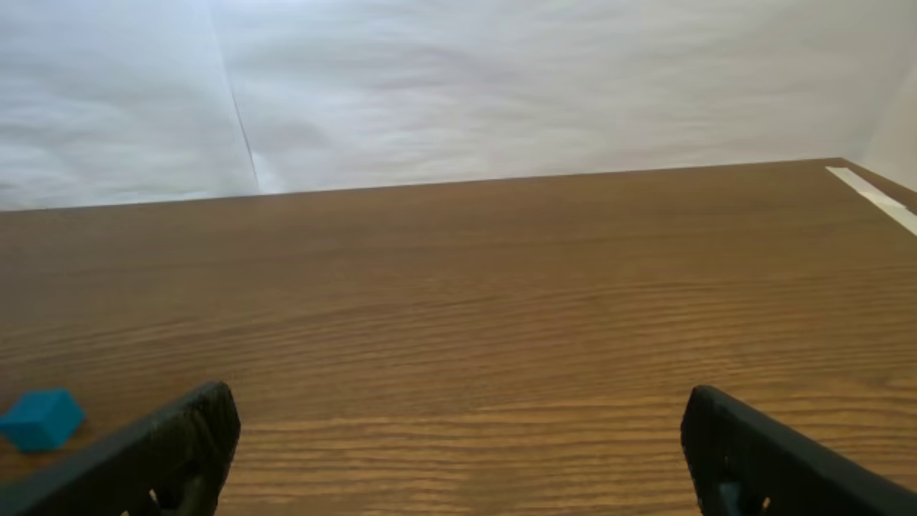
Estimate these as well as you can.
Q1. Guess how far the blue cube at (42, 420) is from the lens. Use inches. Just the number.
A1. 11.4

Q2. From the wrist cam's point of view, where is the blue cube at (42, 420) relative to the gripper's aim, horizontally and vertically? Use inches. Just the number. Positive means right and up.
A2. [-10.3, -5.9]

